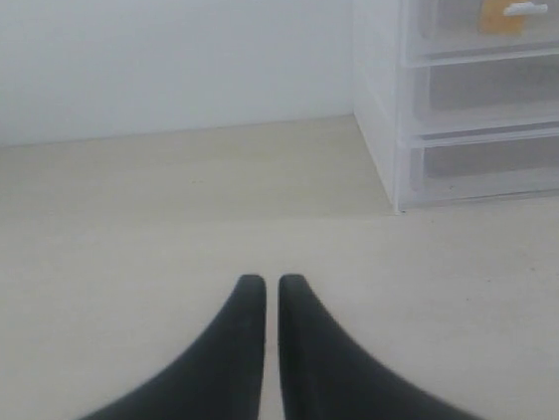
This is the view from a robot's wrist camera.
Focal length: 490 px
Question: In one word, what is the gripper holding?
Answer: Nothing

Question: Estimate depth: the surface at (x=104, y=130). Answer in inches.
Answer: About 27.5 inches.

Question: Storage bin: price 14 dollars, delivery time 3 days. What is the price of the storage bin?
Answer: 14 dollars

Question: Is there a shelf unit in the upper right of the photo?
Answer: Yes, there is.

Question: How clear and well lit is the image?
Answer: The image is slightly soft and hazy, with dim, even lighting.

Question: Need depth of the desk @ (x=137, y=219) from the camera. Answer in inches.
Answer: About 20.1 inches.

